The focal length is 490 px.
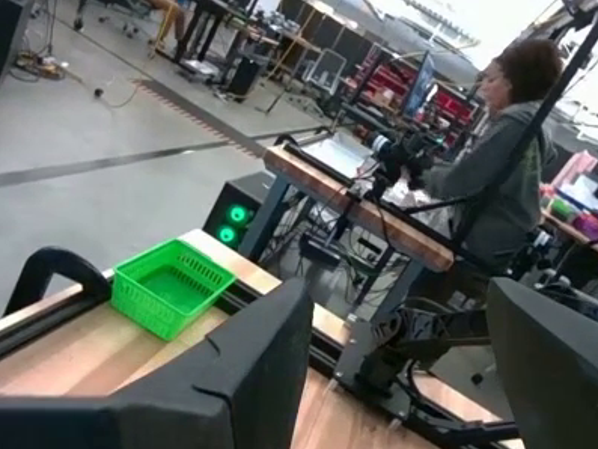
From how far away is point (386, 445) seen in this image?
65.3 centimetres

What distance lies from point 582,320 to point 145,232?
105.23 inches

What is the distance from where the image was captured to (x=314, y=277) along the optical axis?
2801mm

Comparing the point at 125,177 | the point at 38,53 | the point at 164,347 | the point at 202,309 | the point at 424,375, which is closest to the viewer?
the point at 164,347

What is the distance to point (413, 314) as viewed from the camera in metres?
0.673

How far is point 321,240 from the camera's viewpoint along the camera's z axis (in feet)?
9.568

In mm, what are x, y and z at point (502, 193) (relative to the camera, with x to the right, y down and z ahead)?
(734, -111, 1680)

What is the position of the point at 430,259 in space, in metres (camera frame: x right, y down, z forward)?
(0.469, 0.126, 1.698)

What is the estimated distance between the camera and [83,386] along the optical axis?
524mm

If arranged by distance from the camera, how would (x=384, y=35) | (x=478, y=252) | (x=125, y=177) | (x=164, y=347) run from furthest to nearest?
(x=384, y=35) → (x=125, y=177) → (x=478, y=252) → (x=164, y=347)

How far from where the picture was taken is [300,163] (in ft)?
5.937

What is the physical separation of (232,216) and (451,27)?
159.83 inches

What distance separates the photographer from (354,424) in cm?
66.2

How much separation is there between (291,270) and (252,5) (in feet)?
13.130

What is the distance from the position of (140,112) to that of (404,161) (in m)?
2.939

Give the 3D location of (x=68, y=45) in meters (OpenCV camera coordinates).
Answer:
(-2.122, -1.666, 4.799)

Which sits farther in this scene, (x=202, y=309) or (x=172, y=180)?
(x=172, y=180)

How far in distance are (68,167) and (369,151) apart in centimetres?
165.6

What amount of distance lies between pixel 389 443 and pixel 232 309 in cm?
29.5

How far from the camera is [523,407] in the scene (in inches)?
3.34

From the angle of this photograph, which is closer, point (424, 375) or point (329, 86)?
point (424, 375)

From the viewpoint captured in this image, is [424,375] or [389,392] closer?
[389,392]

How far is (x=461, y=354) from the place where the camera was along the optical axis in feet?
9.843
